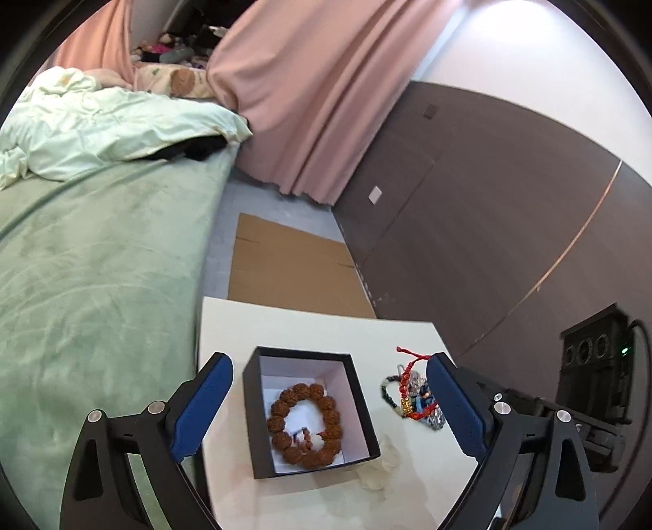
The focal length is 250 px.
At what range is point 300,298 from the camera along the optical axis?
1024 millimetres

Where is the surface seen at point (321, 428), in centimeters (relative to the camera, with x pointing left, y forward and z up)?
(0.7, 23.5, -15.4)

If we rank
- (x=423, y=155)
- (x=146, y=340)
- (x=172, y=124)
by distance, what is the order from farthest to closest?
(x=423, y=155) > (x=172, y=124) > (x=146, y=340)

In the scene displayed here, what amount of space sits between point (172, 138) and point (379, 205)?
3.623ft

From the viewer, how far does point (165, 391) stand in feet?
0.605

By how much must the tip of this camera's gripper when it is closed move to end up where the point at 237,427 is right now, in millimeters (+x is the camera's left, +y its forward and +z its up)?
(84, 66, -99)

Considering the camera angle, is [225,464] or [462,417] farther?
[225,464]

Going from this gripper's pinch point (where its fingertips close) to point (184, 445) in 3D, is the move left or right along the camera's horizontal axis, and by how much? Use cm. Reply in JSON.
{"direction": "left", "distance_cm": 4.5}

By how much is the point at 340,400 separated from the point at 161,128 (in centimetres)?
69.7

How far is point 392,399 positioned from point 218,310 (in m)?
0.256

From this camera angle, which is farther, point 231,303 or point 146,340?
point 231,303

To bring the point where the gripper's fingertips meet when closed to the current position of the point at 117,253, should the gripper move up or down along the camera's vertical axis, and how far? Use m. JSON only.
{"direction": "up", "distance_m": 0.075}

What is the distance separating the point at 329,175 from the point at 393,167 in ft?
1.512

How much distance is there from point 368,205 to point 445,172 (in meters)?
0.557

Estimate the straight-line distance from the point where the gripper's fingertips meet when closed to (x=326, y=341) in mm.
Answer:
208

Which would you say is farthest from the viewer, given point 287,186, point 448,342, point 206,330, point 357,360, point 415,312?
point 287,186

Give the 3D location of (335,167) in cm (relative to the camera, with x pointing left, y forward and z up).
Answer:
(-5.2, 151.8, 75.4)

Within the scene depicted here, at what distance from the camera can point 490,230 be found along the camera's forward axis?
0.725 metres

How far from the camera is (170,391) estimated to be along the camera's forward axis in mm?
187

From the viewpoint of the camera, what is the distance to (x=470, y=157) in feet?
2.684

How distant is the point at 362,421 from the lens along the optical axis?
21.3 cm

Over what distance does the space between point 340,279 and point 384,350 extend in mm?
888

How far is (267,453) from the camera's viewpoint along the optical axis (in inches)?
5.84

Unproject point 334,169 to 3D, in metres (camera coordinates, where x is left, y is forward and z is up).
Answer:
(-0.046, 1.524, 0.745)

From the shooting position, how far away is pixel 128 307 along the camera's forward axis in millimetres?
213

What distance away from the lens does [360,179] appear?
155.4 cm
